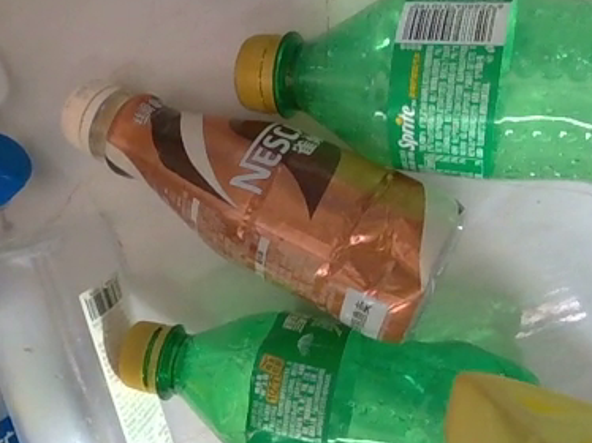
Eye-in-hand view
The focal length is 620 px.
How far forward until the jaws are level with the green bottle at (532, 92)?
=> 3.8 inches
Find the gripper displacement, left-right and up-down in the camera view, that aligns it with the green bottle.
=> 3.4 inches to the right, 0.6 inches up
